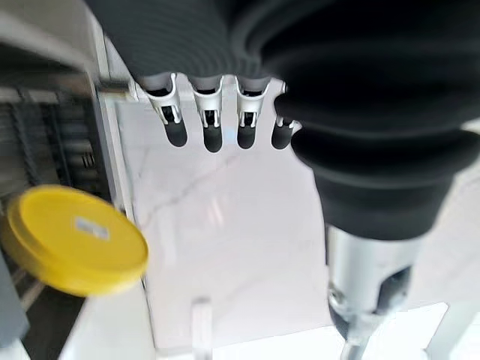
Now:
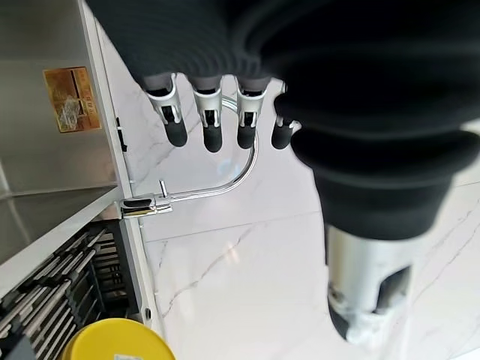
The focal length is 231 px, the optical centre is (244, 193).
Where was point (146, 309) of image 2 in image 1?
[121, 208]
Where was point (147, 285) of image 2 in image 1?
[124, 191]
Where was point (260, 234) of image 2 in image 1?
[249, 158]
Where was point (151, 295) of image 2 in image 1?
[128, 201]
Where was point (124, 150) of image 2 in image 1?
hidden
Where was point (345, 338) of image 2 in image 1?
on the gripper
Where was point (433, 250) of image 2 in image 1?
hidden
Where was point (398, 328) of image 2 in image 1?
hidden
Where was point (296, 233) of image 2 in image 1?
[286, 164]
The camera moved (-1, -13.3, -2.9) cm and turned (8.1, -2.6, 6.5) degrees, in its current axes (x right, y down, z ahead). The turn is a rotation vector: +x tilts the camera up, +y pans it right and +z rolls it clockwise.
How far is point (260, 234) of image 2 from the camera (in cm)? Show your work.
In image 1: (249, 158)
Lens distortion: small
Corrected for the turn = (249, 158) rotated by (-8.1, 2.6, -6.5) degrees = (257, 190)
Parallax in y = 190 − 234 = -44 px
Pixels from centre = 190 − 193 = -3 px
Depth = (focal length × move down − pixels from centre × move ahead) / parallax = (231 × (-13.3) − (-3) × (-2.9)) / (-44) = (-3072.3 − 8.7) / (-44) = -3081 / (-44) = 70.0 cm
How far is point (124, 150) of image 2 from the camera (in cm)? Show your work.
In image 1: hidden, so can't triangulate
Estimated depth ≈ 56.6 cm
